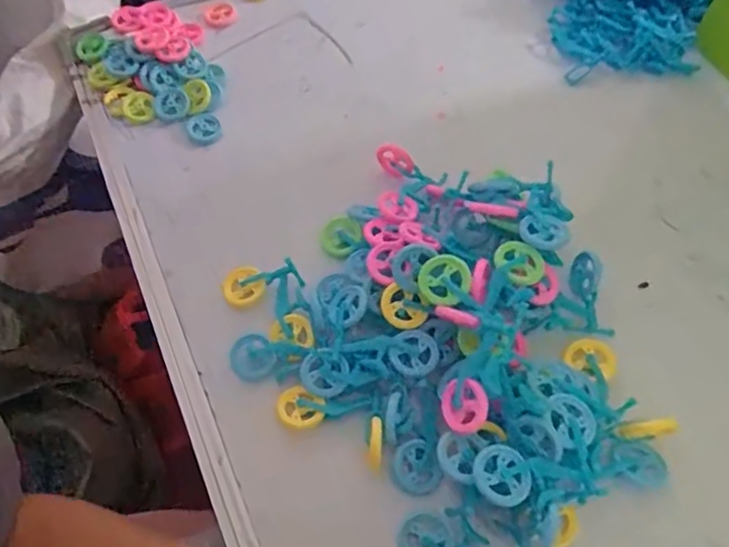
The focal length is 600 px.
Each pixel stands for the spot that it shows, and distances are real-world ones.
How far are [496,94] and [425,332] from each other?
0.790 ft

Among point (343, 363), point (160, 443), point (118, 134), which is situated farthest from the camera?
point (160, 443)

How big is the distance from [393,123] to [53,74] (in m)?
0.311

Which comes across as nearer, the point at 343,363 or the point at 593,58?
the point at 343,363

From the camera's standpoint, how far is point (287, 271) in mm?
402

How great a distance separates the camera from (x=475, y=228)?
430 millimetres

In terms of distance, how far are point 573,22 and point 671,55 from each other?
0.083m

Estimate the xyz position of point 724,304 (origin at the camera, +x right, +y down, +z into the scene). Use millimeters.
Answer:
(235, 20, 425)

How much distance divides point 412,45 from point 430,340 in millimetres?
288

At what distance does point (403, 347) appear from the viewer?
36.8cm

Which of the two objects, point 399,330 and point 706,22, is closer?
point 399,330

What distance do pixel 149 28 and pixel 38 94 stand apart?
115 mm

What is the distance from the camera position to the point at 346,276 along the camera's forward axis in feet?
1.308

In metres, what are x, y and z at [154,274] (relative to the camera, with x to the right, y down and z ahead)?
(-0.148, 0.001, 0.412)

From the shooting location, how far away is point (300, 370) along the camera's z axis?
1.207ft

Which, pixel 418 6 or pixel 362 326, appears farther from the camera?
pixel 418 6

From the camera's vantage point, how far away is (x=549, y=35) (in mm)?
547

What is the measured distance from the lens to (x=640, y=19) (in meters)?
0.527

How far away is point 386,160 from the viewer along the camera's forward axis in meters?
0.455

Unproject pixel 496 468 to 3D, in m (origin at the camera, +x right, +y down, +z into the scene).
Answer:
(0.067, 0.100, 0.320)

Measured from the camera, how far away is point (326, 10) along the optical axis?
1.789 ft

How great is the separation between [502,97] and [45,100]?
1.282ft

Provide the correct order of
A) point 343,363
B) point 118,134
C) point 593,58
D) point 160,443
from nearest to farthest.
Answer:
point 343,363 < point 118,134 < point 593,58 < point 160,443
